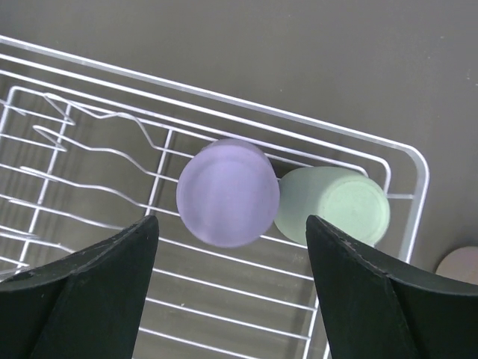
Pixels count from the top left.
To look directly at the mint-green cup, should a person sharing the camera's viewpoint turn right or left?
right

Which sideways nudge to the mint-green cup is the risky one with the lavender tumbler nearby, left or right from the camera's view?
left

